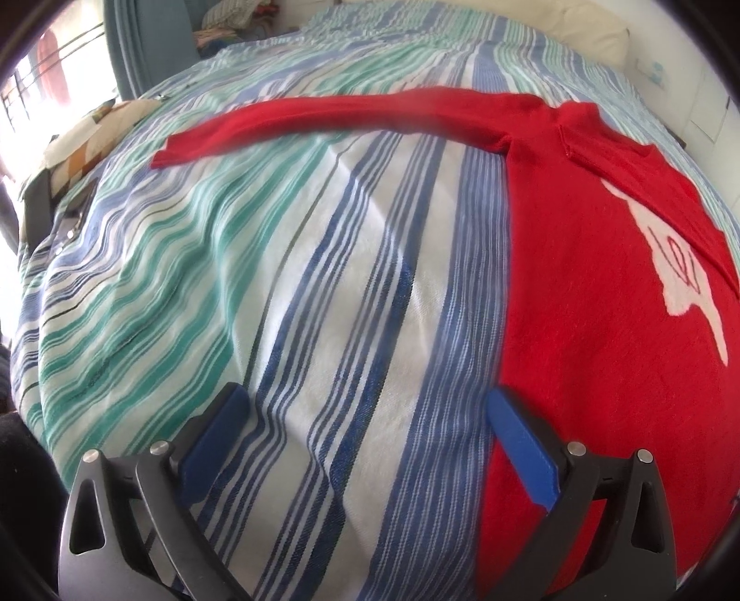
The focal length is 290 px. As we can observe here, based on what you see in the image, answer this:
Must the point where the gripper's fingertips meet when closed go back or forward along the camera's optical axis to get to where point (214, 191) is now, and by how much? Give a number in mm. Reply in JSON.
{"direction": "forward", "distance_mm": 22}

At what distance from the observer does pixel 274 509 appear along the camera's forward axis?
69 millimetres

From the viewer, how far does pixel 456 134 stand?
0.176 metres

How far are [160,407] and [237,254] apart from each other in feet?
0.249

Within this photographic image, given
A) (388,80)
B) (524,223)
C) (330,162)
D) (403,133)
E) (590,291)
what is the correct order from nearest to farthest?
(590,291) → (524,223) → (330,162) → (403,133) → (388,80)

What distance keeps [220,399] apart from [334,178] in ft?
0.414

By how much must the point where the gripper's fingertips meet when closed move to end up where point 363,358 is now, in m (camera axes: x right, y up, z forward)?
(0.000, 0.016, -0.033)

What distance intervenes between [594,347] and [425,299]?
79mm

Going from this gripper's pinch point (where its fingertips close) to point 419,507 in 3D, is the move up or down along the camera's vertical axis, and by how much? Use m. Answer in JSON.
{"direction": "down", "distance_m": 0.028}

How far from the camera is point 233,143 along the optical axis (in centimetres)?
18.7

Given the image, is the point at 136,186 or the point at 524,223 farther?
the point at 136,186

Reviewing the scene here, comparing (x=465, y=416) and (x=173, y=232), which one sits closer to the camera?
(x=465, y=416)

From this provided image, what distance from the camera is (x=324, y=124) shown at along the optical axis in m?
0.180

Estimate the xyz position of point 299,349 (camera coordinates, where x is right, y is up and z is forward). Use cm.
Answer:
(-2.3, -1.6, 9.8)

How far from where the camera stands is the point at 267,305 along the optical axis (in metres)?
0.107

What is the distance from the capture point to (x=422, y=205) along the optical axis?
138 mm

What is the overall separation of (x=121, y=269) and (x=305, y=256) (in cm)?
11.6

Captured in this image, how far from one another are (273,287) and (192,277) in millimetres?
48

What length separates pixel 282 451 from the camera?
0.080 metres

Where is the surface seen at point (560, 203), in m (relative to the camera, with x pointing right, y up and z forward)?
(0.122, 0.064, 0.140)

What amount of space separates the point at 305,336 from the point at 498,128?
0.682ft

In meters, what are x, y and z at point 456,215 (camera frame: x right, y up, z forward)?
(0.046, 0.046, 0.135)

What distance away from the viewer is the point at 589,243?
0.122 meters

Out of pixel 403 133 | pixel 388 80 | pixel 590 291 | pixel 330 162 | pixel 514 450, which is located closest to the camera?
pixel 514 450

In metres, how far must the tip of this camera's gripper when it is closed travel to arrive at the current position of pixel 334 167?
0.120

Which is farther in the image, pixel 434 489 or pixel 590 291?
pixel 590 291

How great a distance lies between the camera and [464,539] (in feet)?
0.208
